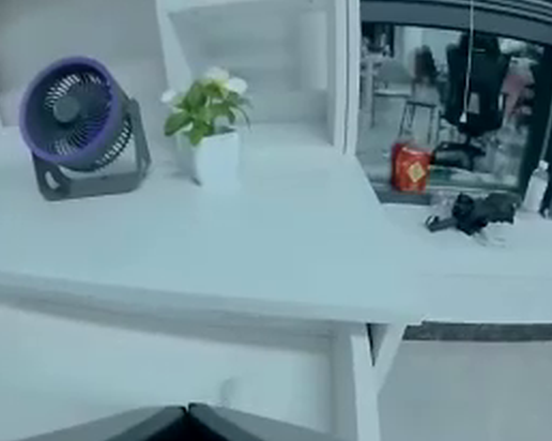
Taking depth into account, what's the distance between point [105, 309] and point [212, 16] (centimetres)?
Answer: About 50.9 centimetres
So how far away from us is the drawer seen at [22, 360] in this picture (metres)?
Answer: About 0.294 metres
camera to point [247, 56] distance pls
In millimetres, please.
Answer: About 775 millimetres
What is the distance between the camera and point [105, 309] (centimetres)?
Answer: About 37.8 centimetres
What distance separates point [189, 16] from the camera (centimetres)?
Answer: About 48.9 centimetres
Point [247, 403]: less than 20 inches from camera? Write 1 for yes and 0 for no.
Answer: 1
